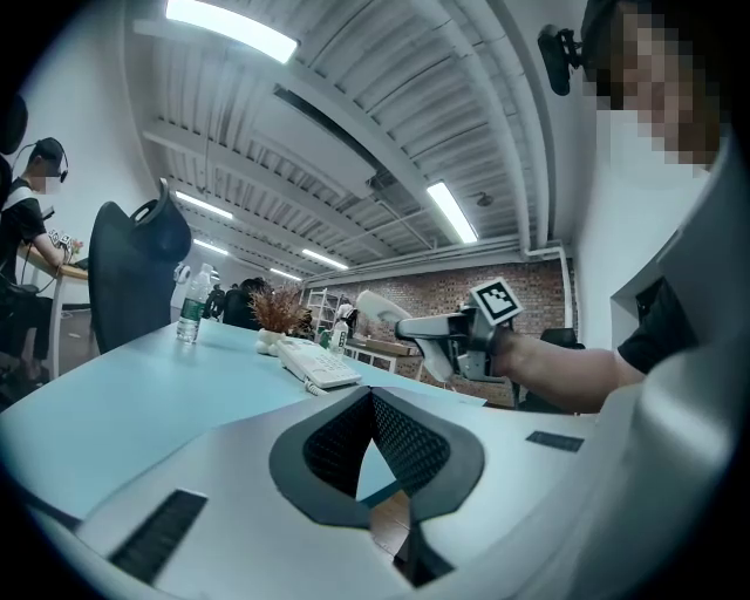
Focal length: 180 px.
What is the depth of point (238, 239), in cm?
361.8
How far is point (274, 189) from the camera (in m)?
2.127
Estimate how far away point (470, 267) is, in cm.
318.5
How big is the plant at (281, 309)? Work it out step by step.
Real size ≈ 16.4 cm
Endpoints: (254, 309), (304, 309)
Size in pixels = 304 - 254 = 50 px
